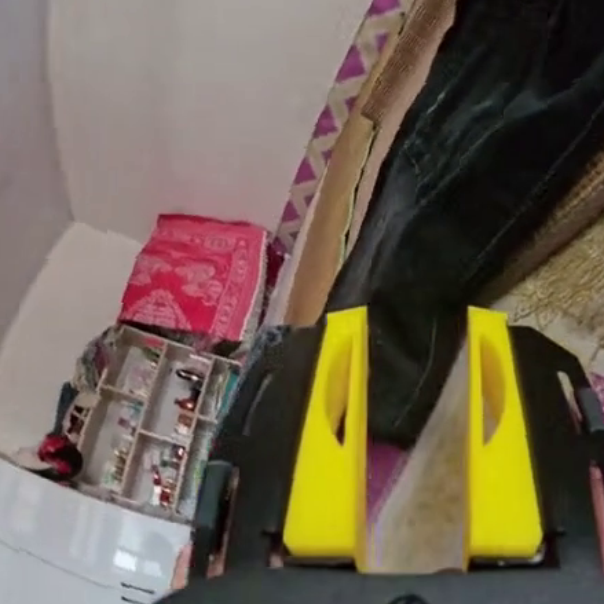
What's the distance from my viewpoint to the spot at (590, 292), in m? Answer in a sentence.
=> Relative to the camera, the spot at (590, 292) sits at a depth of 0.132 metres.
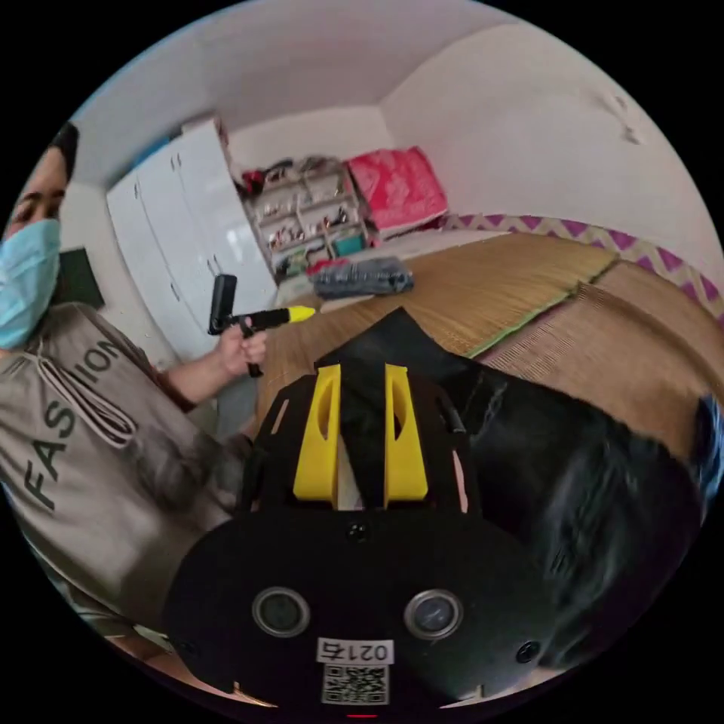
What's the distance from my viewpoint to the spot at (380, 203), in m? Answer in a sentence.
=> Relative to the camera, the spot at (380, 203) sits at a depth of 1.909 metres.
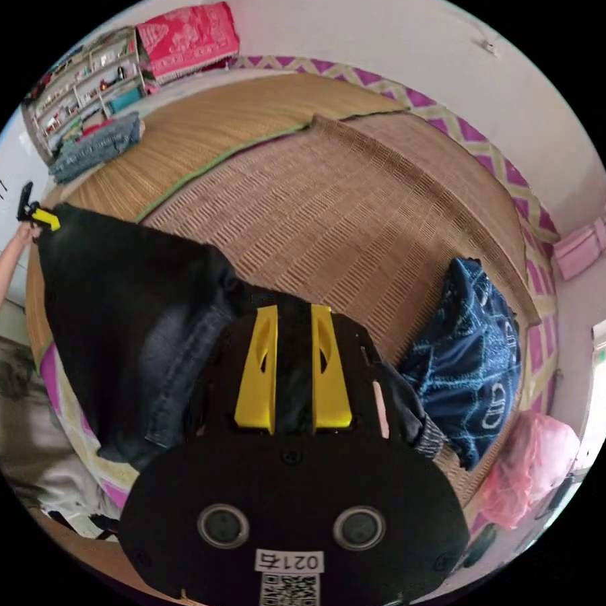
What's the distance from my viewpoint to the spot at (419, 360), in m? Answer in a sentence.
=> Relative to the camera, the spot at (419, 360) sits at a depth of 0.229 metres.
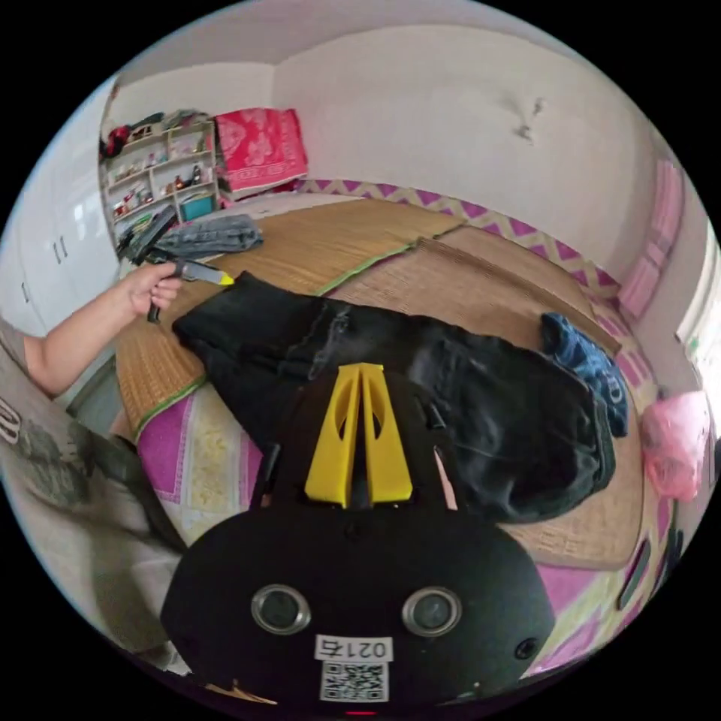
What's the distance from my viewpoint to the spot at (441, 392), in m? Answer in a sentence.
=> Relative to the camera, the spot at (441, 392) sits at a depth of 0.296 metres.
